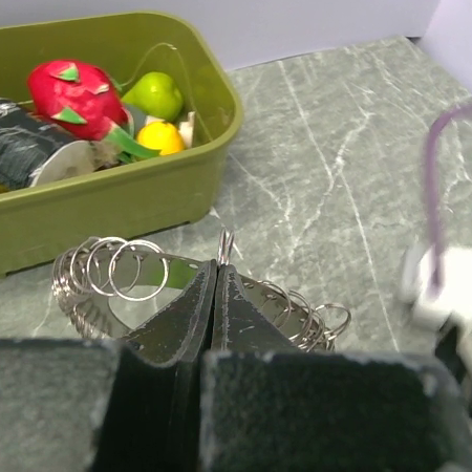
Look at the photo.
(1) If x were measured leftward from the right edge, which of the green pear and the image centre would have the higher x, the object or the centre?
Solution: The object
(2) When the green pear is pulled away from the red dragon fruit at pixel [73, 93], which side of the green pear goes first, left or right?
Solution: Right
